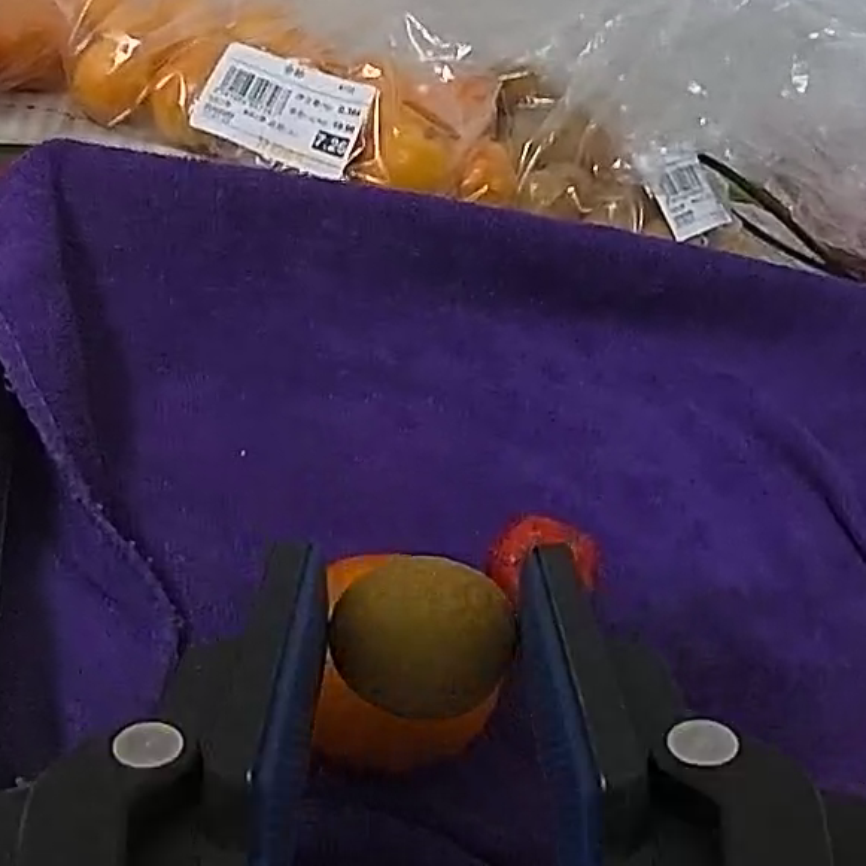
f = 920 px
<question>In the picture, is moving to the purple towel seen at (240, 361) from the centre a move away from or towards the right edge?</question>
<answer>away from</answer>
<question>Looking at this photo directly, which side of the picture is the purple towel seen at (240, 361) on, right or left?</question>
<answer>left</answer>
